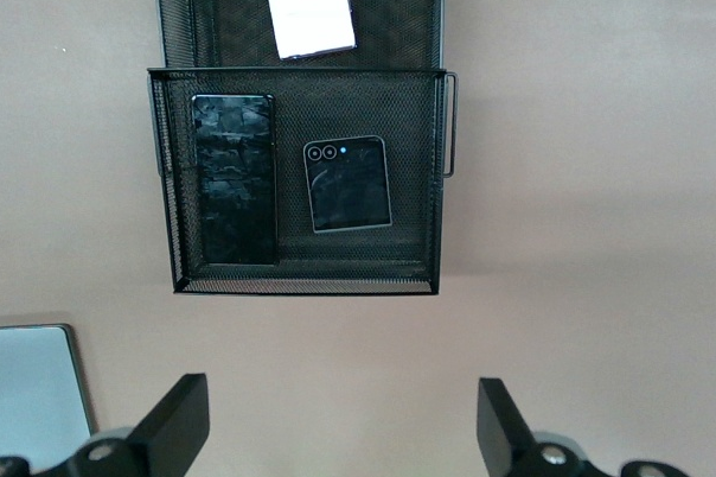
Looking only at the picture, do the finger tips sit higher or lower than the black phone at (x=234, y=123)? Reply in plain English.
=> The finger tips are lower in the picture.
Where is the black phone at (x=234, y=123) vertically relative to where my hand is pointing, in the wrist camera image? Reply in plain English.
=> The up/down move of the end effector in its own frame that lines it up with the black phone at (x=234, y=123) is 4.6 in up.
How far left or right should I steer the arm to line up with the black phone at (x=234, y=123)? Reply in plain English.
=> The arm's lateral step to align the jaws with the black phone at (x=234, y=123) is 4.4 in left.
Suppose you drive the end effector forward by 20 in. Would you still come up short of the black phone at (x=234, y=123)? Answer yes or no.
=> no
